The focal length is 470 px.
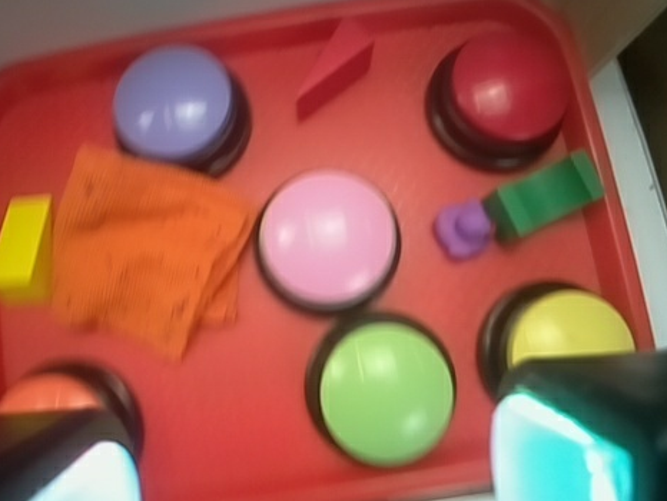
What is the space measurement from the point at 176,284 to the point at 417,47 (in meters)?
0.22

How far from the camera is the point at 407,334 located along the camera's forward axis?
25.4cm

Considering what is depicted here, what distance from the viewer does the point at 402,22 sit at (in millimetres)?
315

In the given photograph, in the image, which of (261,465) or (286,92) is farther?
(286,92)

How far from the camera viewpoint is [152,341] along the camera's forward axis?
277 mm

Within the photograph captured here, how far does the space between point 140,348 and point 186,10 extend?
212 millimetres

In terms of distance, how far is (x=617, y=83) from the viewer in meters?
0.33

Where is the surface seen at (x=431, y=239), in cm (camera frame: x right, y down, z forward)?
(6.1, -0.7, 29.5)

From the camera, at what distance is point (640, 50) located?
0.32 m

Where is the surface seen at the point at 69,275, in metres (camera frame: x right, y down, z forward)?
(-0.153, 0.014, 0.265)

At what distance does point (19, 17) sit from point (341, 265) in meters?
0.24

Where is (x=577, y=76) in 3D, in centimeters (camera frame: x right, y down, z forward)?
(15.4, -11.0, 29.7)

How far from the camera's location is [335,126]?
0.31 metres

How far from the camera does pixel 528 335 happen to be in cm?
25.4

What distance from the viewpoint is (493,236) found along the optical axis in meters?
0.29

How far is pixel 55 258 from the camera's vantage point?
0.878ft

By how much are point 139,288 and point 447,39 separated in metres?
0.26

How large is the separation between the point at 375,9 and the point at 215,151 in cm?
14.0

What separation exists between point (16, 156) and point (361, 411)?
277 mm

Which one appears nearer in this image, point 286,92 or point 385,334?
point 385,334
